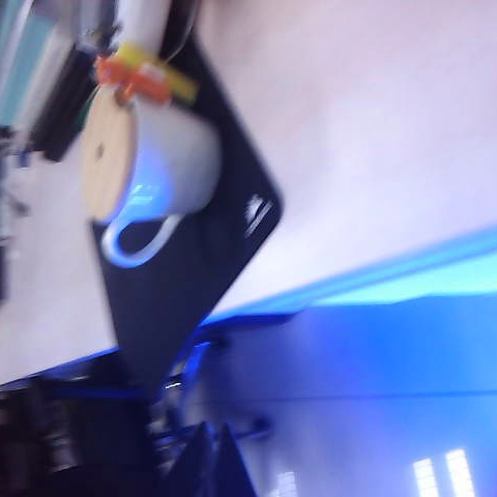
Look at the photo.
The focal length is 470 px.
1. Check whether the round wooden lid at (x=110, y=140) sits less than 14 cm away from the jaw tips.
nope
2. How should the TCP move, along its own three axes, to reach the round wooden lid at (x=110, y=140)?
10.1 cm to the left, then 2.9 cm down, then 26.0 cm forward
